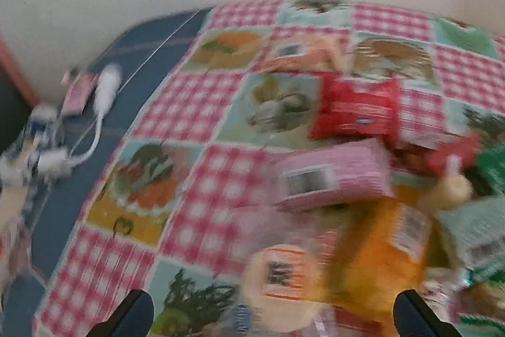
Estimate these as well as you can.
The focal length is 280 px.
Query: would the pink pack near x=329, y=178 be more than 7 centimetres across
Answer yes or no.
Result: no
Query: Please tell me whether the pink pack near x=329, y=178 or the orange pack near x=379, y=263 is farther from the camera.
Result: the pink pack
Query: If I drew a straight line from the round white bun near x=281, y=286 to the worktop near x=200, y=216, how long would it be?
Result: 11.5 centimetres
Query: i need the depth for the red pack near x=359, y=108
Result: 23.4 centimetres
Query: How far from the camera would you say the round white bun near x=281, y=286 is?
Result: 16.5 centimetres
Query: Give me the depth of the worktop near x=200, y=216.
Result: 24.7 centimetres
